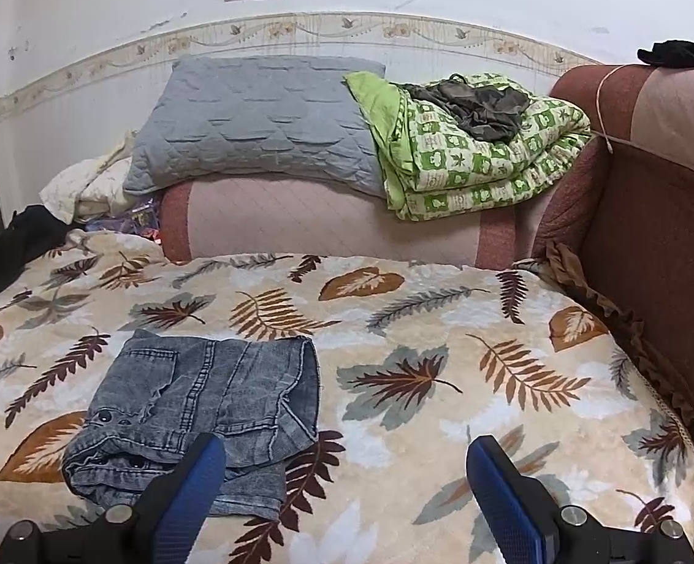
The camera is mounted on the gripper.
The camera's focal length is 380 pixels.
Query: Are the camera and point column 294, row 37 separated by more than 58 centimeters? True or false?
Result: True.
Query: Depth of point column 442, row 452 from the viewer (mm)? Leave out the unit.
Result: 340
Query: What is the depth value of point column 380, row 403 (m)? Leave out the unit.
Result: 0.406
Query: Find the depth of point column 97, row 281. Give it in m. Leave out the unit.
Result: 0.641
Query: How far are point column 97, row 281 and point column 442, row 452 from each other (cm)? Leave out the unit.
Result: 69.4
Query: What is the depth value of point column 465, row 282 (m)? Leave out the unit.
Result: 0.694
